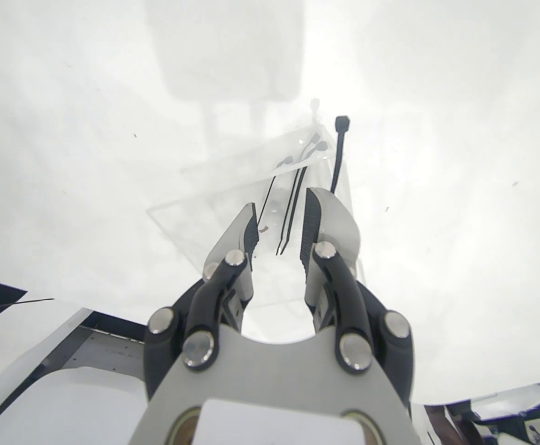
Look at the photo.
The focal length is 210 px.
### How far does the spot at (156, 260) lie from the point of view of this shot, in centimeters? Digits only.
19

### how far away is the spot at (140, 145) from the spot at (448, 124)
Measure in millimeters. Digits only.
175

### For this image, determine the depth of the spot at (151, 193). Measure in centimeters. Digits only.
14

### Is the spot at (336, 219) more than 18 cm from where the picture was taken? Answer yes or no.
No.

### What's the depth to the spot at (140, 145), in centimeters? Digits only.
12

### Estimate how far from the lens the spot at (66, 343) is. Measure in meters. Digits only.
0.51

